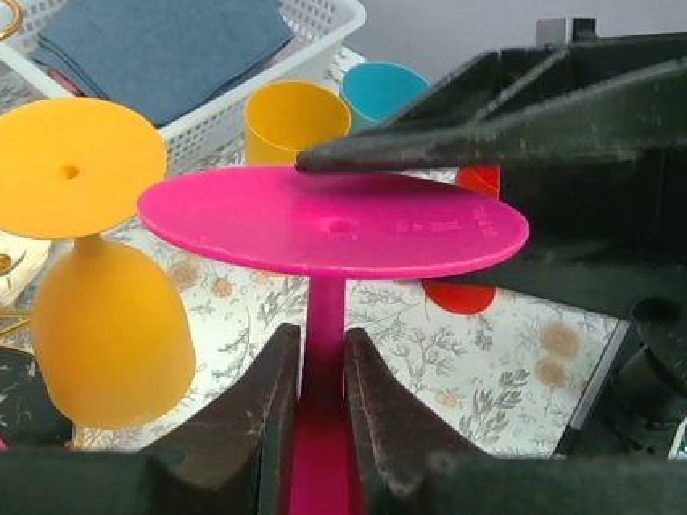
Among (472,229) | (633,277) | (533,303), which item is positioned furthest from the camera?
(533,303)

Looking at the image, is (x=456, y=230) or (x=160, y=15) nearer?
(x=456, y=230)

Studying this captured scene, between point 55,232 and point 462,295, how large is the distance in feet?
1.471

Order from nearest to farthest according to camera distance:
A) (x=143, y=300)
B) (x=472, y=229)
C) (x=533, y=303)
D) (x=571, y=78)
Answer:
(x=472, y=229) < (x=571, y=78) < (x=143, y=300) < (x=533, y=303)

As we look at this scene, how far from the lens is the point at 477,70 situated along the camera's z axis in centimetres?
17.5

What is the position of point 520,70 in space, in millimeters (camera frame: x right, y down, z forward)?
(49, -52, 174)

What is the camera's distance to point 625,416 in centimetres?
54.6

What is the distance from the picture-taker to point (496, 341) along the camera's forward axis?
23.04 inches

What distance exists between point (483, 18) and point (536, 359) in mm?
433

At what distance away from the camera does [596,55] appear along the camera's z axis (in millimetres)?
160

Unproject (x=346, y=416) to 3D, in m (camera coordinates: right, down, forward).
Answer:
(0.001, 0.029, 0.112)

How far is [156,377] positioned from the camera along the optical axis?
322 mm

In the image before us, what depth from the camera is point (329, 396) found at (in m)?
0.123

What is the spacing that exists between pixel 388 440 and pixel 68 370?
259 mm

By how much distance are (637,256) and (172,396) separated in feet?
0.891

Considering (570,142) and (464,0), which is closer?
(570,142)

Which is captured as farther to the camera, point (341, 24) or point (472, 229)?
point (341, 24)

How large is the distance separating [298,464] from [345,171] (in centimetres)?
6.2

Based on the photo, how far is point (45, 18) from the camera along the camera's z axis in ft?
2.138

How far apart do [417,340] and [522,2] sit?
43.0cm

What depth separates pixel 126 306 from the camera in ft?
0.954

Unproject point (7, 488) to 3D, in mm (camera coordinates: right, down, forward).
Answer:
(-18, 12, 32)

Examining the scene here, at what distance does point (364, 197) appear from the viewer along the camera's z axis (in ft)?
0.444
